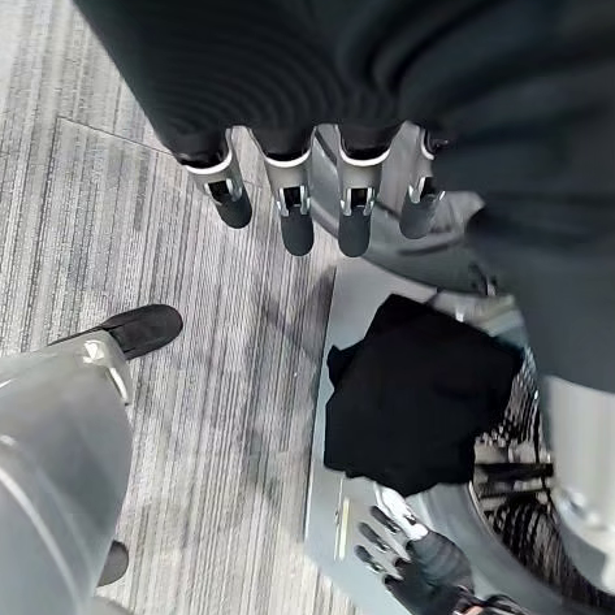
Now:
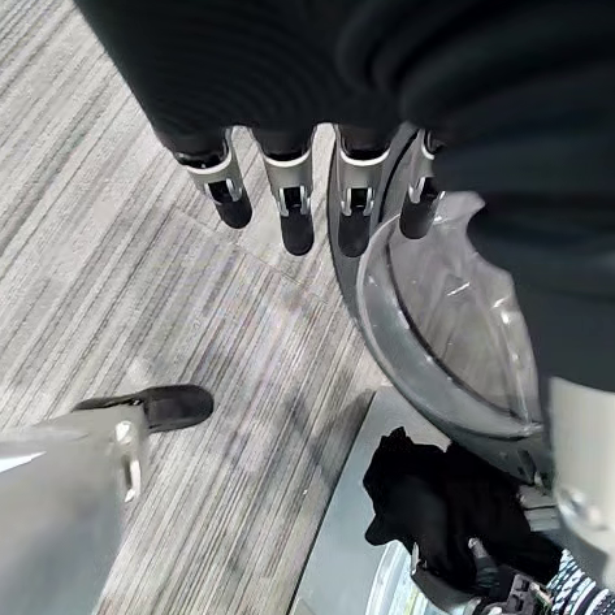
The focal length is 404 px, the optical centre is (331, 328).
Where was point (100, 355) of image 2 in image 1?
[47, 298]
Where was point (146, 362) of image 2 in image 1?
[97, 293]
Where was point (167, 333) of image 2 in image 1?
[106, 259]
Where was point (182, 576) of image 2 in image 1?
[206, 470]
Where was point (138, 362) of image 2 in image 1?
[88, 295]
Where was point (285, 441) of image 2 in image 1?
[263, 335]
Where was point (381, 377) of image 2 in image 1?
[340, 251]
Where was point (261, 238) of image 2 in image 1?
hidden
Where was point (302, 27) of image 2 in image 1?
on the gripper
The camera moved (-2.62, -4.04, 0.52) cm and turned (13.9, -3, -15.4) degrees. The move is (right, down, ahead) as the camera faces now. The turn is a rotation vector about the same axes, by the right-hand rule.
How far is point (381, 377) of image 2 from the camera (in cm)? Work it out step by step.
In image 1: (340, 251)
Lens distortion: small
Without the rotation = (340, 251) rotated by (-13.9, 3, 15.4) degrees = (368, 357)
Disparity in y = 357 - 377 = -20 px
Pixels from centre = 357 - 328 = 29 px
Depth = (focal length × move down - pixels from centre × move ahead) / disparity = (404 × (-4.04) - 29 × 0.52) / (-20) = (-1632.16 - 15.08) / (-20) = -1647.24 / (-20) = 82.4 cm
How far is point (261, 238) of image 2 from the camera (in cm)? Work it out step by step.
In image 1: hidden, so can't triangulate
Depth by eye ≈ 71.6 cm
